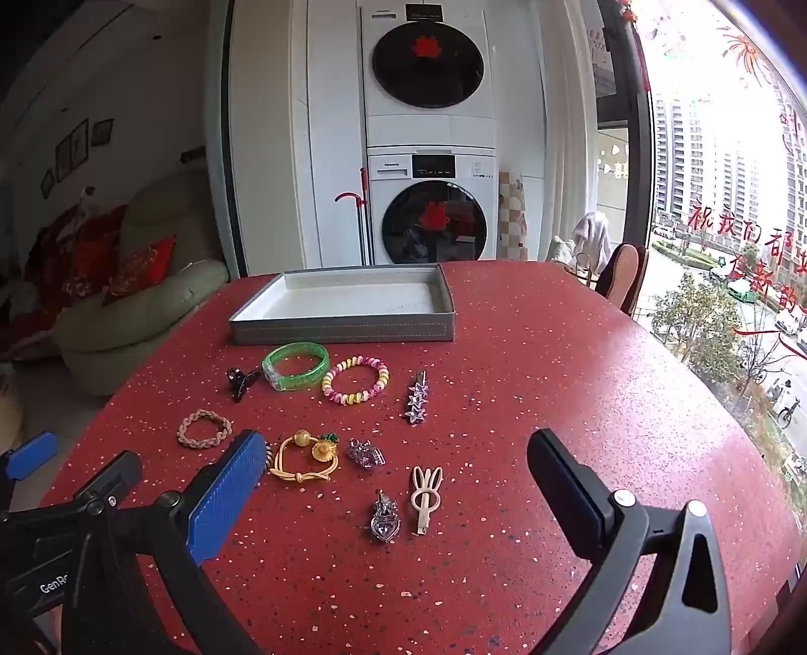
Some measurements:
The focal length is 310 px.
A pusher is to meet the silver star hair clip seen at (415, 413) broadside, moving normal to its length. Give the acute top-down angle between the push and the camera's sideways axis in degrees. 10 deg
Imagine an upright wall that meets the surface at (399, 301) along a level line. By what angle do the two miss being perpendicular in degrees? 2 deg
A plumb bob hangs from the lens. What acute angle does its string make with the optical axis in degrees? 62 deg
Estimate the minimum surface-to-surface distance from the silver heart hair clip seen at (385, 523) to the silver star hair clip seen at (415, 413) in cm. 7.6 cm
